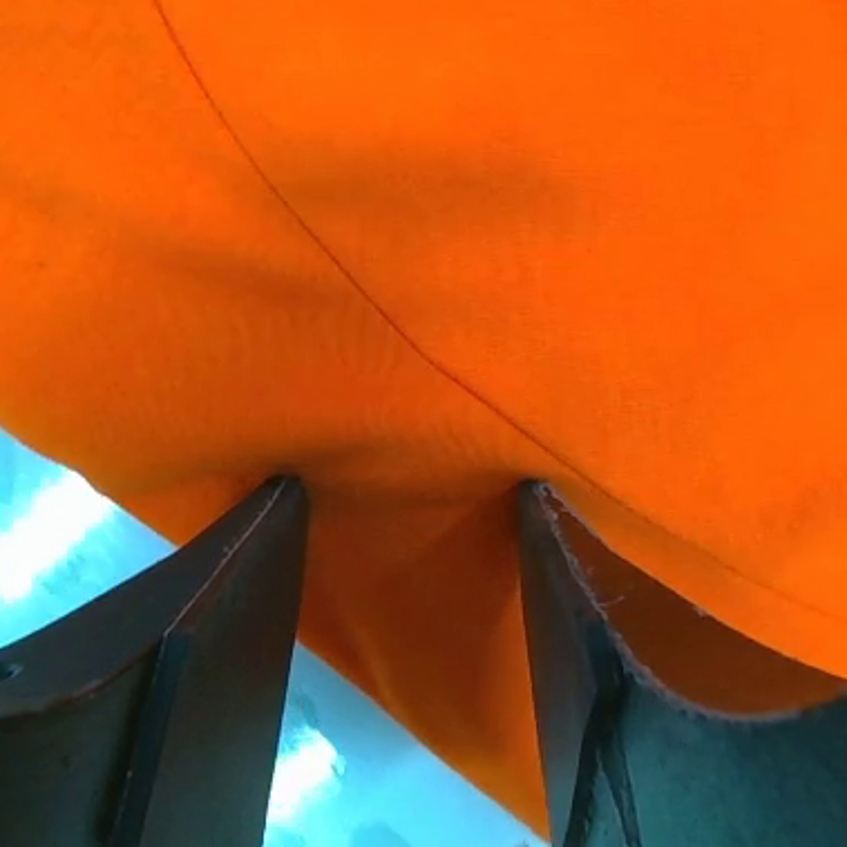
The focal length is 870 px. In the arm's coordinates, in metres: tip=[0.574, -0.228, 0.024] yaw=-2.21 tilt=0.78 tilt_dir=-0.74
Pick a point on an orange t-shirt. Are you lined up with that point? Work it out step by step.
Orange t-shirt: at (678, 166)
Going straight down, the gripper lands at: (408, 495)
Offset right in the picture ≈ 0.047 m
Offset up in the picture ≈ 0.056 m
Picture right, in the arm's axes = (cos(yaw), sin(yaw)) = (cos(-2.21), sin(-2.21)) = (-0.597, -0.803)
Picture up, in the arm's axes = (-sin(yaw), cos(yaw)) = (0.803, -0.597)
Move = offset right × picture right + offset up × picture up = 0.047 × (-0.597, -0.803) + 0.056 × (0.803, -0.597) = (0.017, -0.071) m
Goal = tip + move = (0.574, -0.228) + (0.017, -0.071) = (0.591, -0.299) m
Length of the move = √(0.017² + (-0.071)²) = 0.073 m
Lined up (within 0.02 m)? 0.073 ≥ 0.02, so no
